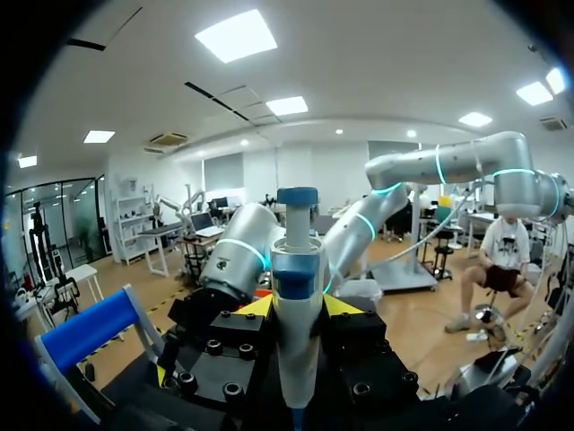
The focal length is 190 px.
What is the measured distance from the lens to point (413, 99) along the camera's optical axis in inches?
82.29

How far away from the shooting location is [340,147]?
483.7 cm

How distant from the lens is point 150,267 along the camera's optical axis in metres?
2.631

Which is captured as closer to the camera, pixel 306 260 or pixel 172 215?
pixel 306 260

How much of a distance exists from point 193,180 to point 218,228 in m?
4.388

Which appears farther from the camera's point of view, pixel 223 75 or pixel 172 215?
pixel 172 215

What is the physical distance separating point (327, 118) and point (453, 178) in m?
3.565

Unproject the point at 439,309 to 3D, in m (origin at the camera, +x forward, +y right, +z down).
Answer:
(1.400, 1.464, 0.867)

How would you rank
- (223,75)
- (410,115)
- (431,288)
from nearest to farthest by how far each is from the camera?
1. (223,75)
2. (431,288)
3. (410,115)

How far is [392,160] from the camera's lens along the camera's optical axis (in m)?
0.445

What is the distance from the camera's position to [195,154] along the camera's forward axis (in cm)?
476.8

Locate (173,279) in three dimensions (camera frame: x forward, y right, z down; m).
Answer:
(2.468, -1.927, 0.867)

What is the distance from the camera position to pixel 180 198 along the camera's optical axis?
16.583 ft

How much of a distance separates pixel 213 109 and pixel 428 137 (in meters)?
4.922

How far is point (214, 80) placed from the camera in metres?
1.637

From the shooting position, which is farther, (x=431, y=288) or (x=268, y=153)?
(x=268, y=153)

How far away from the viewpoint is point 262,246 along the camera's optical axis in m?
0.326

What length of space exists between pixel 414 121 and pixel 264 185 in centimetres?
431.2

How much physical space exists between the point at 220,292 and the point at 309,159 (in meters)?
5.170

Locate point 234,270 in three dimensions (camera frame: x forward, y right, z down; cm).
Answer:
(27.5, -9.4, 7.0)

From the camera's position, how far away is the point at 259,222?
351mm

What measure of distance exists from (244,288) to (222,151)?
5.551 metres

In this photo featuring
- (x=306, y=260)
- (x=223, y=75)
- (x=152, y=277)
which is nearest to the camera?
(x=306, y=260)
